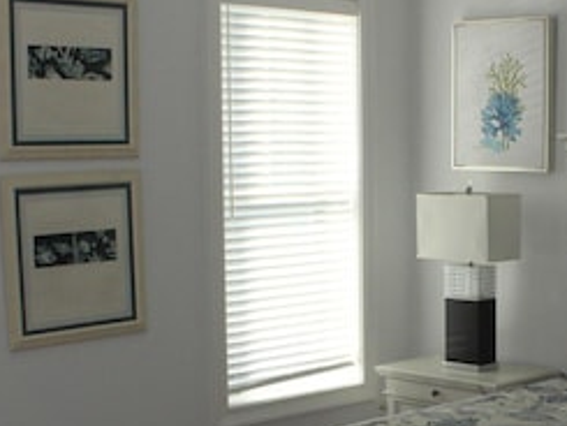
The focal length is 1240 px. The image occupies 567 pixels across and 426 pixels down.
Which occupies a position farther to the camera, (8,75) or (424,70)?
(424,70)

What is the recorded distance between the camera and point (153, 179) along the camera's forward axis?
4820mm

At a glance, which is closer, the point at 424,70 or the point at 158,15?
the point at 158,15

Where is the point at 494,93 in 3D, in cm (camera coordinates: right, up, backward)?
(92, 52, -541)

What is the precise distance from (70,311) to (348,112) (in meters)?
1.67

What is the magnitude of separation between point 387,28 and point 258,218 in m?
1.13

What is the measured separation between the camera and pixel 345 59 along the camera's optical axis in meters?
5.55

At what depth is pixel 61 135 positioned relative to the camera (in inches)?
178

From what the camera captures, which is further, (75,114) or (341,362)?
(341,362)

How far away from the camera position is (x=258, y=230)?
17.2 ft

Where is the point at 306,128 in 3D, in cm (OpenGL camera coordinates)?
(10, 36, -541)

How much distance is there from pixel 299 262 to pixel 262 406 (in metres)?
0.65

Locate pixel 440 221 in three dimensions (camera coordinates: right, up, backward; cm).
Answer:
(66, -3, -523)

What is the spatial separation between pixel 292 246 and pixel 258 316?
35 cm

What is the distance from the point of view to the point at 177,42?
4.88m

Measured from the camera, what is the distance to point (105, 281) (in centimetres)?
466

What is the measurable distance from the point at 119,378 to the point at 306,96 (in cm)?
149

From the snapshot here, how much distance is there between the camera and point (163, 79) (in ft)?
15.9

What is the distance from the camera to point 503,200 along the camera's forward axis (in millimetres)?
5119

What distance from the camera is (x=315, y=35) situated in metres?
5.43

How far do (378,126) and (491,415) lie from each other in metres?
1.96
